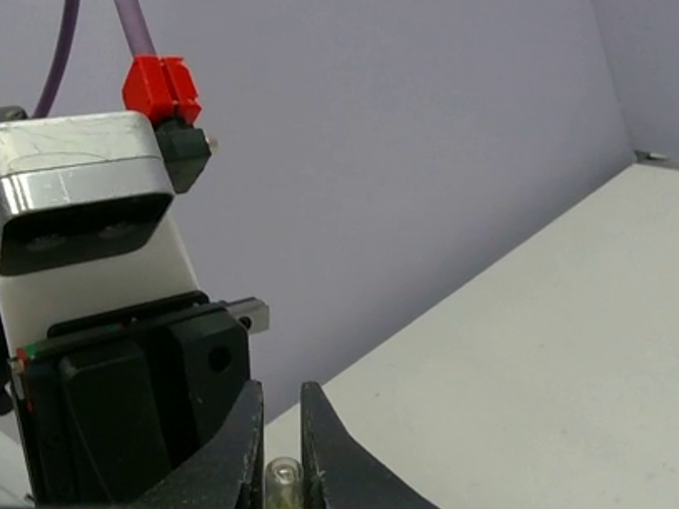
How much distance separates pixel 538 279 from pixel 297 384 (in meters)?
0.321

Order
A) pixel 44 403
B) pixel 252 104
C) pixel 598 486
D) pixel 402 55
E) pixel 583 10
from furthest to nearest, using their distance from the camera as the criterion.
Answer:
pixel 583 10 > pixel 402 55 > pixel 252 104 > pixel 598 486 > pixel 44 403

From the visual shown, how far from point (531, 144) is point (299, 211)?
330 millimetres

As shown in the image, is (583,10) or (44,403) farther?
(583,10)

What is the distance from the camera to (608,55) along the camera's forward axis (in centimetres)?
89.9

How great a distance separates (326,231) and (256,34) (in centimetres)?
23.7

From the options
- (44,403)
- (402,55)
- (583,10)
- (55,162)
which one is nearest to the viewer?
(55,162)

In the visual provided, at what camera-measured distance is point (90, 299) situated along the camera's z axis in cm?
17.4

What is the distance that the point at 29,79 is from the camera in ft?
2.065

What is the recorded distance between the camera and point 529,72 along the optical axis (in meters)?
0.865

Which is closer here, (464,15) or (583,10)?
(464,15)

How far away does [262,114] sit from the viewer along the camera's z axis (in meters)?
0.741

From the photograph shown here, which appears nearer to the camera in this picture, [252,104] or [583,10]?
[252,104]

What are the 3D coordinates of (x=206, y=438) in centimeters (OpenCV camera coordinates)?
(-3.7, 5.1, 17.6)

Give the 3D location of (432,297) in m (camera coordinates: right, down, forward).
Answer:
(0.123, 0.059, 0.886)

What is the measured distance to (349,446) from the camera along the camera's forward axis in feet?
0.344

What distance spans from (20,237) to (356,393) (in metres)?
0.642

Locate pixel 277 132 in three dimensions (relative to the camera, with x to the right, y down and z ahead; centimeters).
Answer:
(-7.1, -13.6, 75.2)

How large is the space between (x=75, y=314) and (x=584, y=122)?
34.08 inches

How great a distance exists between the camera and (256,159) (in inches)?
29.51

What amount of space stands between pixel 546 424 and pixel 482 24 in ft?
1.599

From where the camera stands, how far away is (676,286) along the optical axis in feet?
2.182

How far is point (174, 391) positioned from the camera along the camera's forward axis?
17.8 centimetres
